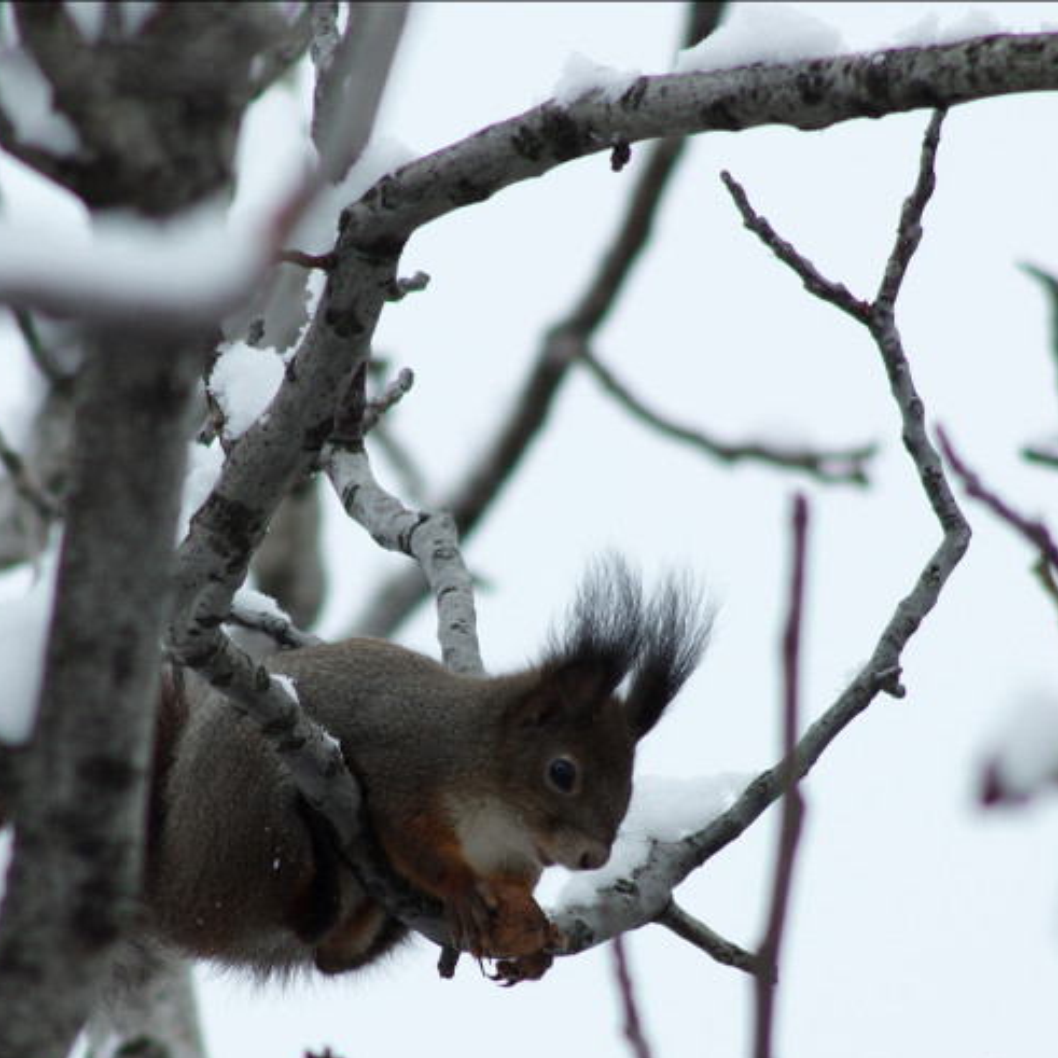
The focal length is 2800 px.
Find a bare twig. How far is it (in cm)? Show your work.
Pixel: (871, 675)
Endpoints: (600, 940), (936, 113)
Size in the image = √((936 - 600)² + (940 - 113)²) = 893 px
Actual size ≈ 23.1 cm
Depth = focal length × actual size / size in the image = 2800 × 23.1 / 893 = 72.4 cm
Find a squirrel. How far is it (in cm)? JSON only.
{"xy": [412, 781], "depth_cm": 84.9}
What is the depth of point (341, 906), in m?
0.860
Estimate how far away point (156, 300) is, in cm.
40.3
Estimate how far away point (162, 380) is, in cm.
47.0
